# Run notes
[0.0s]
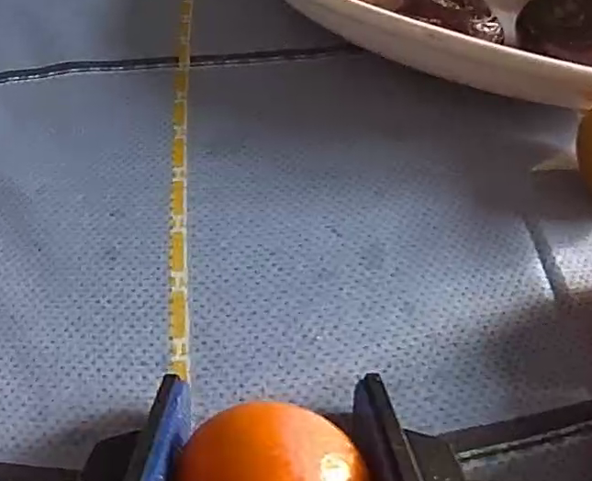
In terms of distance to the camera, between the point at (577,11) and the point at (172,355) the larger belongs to the point at (577,11).
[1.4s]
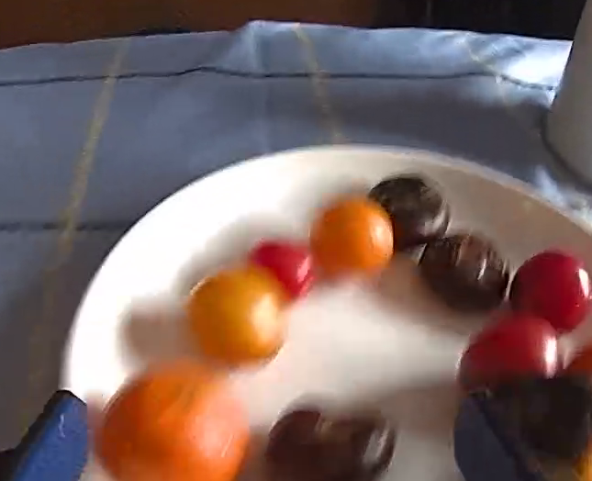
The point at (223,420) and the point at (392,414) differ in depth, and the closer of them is the point at (223,420).
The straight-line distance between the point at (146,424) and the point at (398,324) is 0.130 m.
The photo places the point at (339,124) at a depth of 0.376 m.
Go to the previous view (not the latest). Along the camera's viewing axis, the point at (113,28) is 0.238 m out.
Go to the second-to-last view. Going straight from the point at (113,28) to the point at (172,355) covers 0.172 m.
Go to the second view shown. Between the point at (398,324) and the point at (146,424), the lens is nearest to the point at (146,424).
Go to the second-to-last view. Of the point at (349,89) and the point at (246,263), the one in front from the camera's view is the point at (246,263).
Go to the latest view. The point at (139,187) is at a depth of 0.308 m.
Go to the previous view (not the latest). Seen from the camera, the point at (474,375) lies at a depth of 0.135 m.
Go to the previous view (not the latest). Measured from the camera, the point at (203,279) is 0.151 m away.
